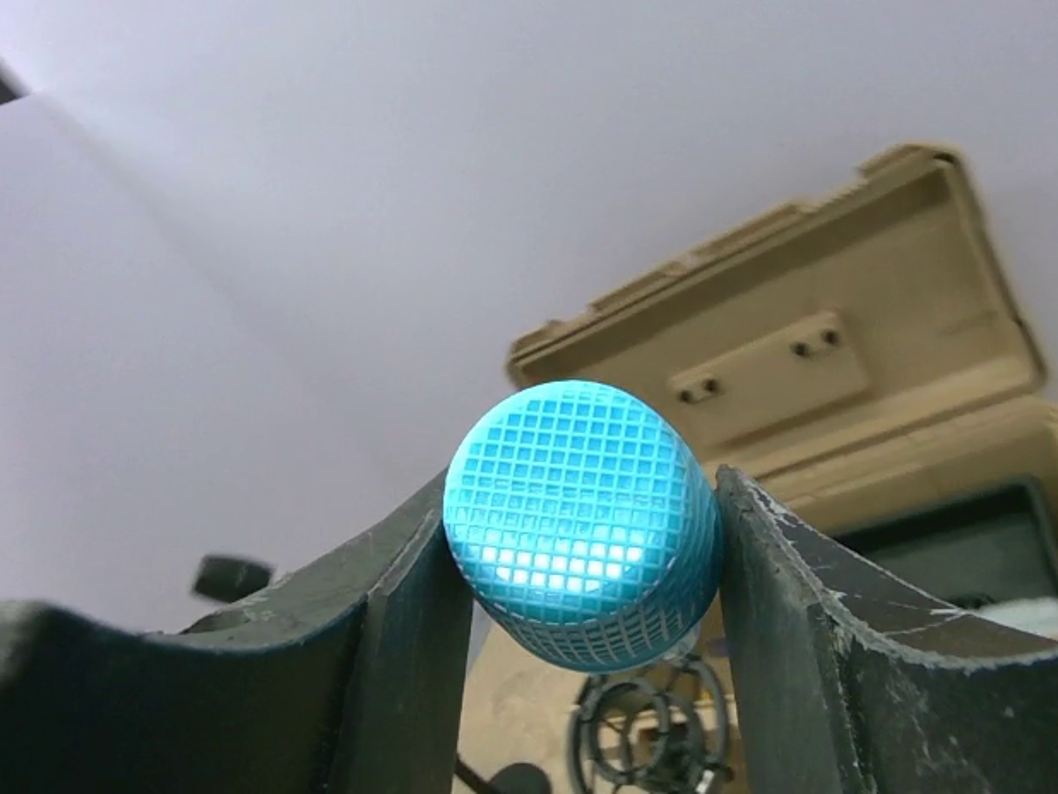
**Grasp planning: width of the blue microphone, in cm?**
about 3.8 centimeters

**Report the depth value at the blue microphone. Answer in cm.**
about 10.8 centimeters

